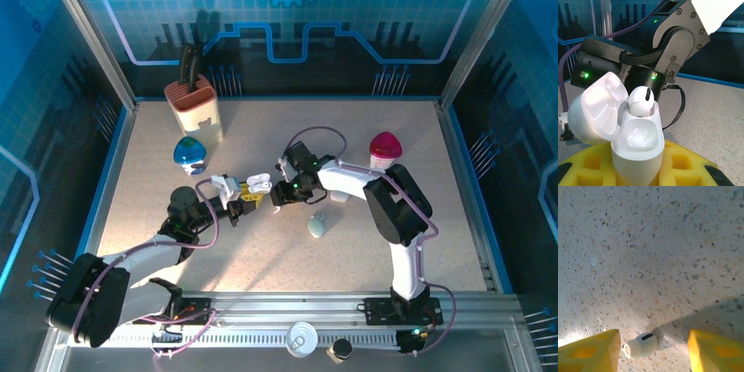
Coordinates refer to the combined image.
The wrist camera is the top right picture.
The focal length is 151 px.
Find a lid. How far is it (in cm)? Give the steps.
Location: (599, 108)
Opposite edges: (583, 92), (617, 130)
Size in the image = sqrt((617 - 583)**2 + (130 - 92)**2) = 51 px
Physical size ~ 2.1 cm
Distance from the camera = focal length * physical size / size in the image = 151 * 2.1 / 51 = 6.2 cm
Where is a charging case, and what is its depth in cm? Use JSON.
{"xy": [637, 147], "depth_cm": 5.6}
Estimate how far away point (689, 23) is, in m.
0.166
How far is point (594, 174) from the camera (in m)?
0.056
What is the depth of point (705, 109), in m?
0.464
